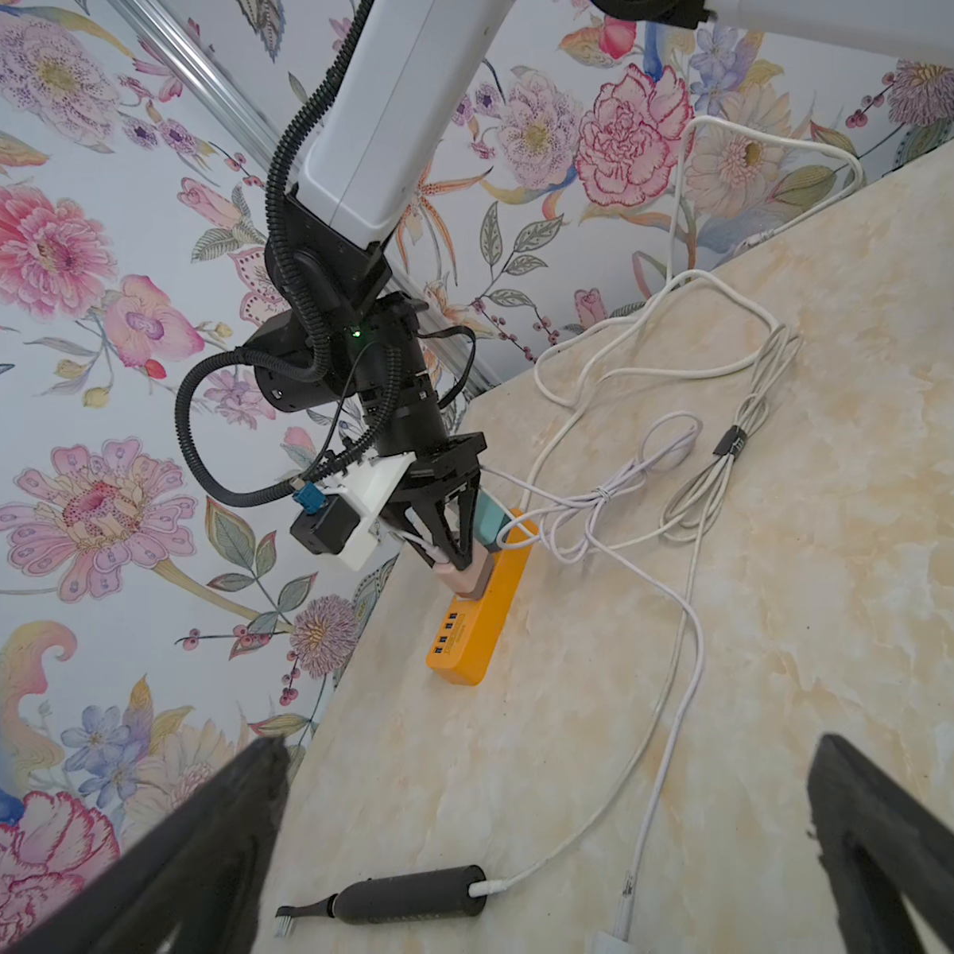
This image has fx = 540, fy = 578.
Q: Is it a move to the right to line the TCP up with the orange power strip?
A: No
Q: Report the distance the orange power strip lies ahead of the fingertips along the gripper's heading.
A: Roughly 30 centimetres
